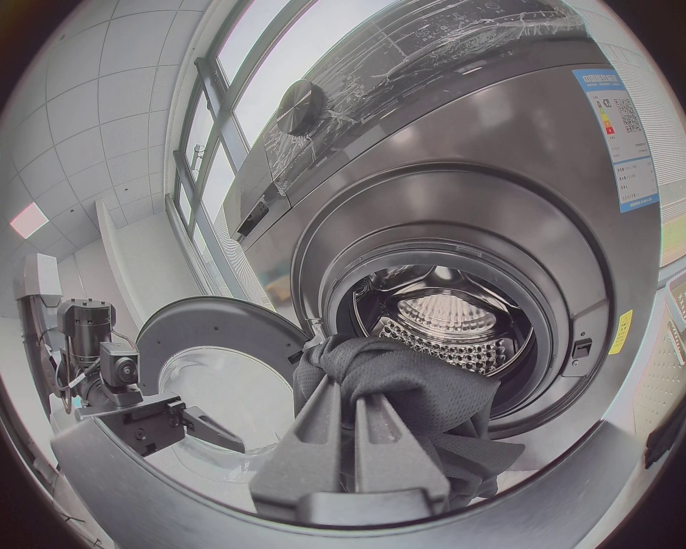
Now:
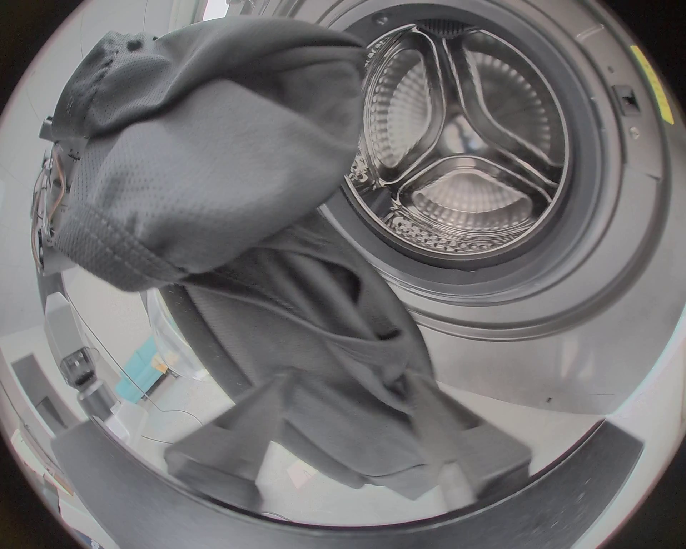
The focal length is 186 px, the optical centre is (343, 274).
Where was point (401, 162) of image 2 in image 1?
[393, 277]
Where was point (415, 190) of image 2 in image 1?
[401, 300]
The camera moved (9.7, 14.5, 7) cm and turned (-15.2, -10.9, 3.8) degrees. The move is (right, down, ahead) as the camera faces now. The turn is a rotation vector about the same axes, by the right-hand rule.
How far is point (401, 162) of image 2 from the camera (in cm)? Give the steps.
Match in image 1: (393, 277)
Lens distortion: too large to triangulate
Depth by eye: about 42.1 cm
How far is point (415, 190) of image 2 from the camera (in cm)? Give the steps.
Match in image 1: (401, 300)
Lens distortion: too large to triangulate
Depth by eye: about 45.2 cm
